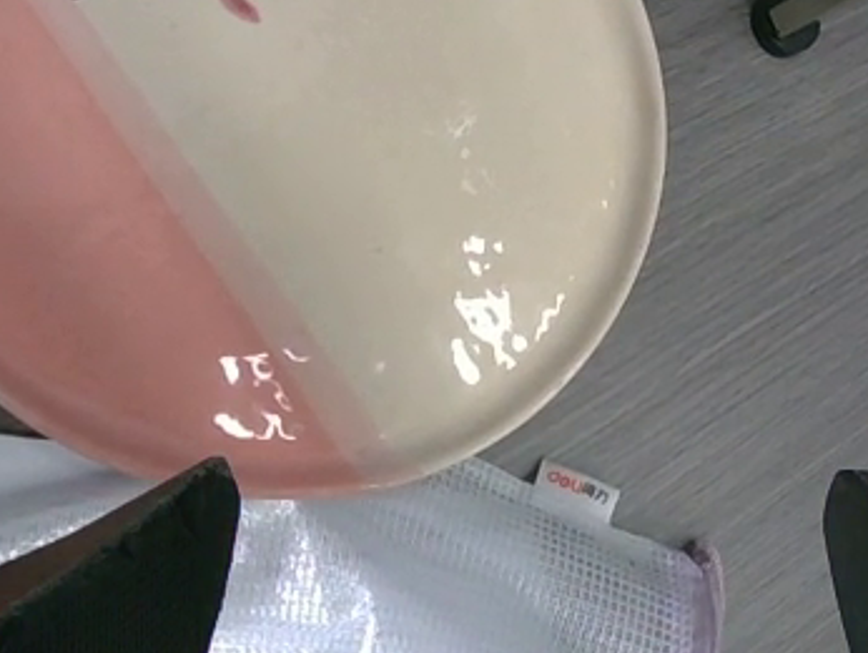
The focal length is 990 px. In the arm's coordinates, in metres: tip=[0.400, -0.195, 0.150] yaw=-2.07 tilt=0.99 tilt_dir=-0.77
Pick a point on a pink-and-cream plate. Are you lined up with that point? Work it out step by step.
Pink-and-cream plate: pixel (239, 101)
Spot straight below the gripper: (365, 458)
Offset right in the image ≈ -0.035 m
Offset up in the image ≈ 0.093 m
Image right, in the arm's axes = (cos(yaw), sin(yaw)) = (cos(-2.07), sin(-2.07)) = (-0.479, -0.878)
Image up, in the arm's axes = (-sin(yaw), cos(yaw)) = (0.878, -0.479)
Move = offset right · image right + offset up · image up = -0.035 · (-0.479, -0.878) + 0.093 · (0.878, -0.479) = (0.098, -0.014) m
New position = tip + move = (0.400, -0.195) + (0.098, -0.014) = (0.498, -0.209) m
Distance to move = √(0.098² + (-0.014)²) = 0.099 m
Lined up (within 0.02 m)? 0.099 ≥ 0.02, so no
